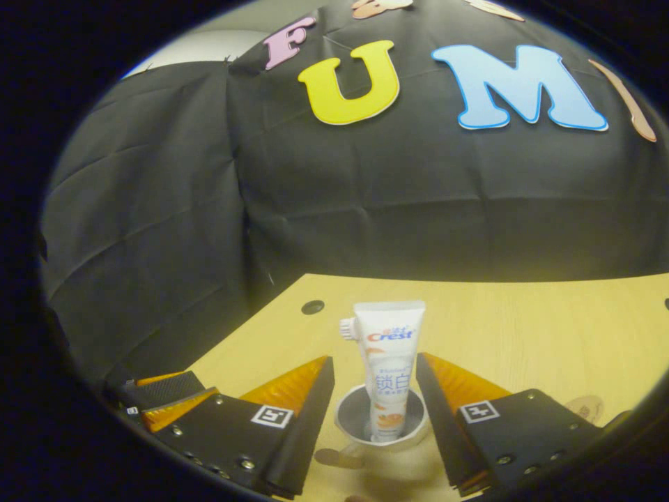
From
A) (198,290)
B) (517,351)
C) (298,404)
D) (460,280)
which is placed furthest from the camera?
(198,290)

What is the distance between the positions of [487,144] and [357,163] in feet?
1.122

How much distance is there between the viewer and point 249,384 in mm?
320

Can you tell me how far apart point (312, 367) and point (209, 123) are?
109.9 cm

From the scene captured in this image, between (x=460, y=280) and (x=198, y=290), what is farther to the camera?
(x=198, y=290)

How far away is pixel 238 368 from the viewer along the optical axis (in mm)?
365

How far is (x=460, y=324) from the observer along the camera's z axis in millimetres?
331

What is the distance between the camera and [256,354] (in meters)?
0.400

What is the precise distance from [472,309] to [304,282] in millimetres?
473

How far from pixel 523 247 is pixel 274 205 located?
819 millimetres

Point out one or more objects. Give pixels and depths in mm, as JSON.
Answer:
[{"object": "tabletop", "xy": [540, 334], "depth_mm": 226}]

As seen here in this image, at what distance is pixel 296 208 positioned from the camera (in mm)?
759

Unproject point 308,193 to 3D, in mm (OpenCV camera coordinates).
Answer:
(-89, -211, 706)

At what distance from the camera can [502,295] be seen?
35.5 centimetres

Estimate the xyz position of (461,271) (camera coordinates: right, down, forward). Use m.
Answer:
(0.325, 0.060, 0.506)

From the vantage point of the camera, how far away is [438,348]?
299 millimetres

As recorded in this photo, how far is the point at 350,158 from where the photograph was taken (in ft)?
1.882

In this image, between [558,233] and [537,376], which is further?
[558,233]
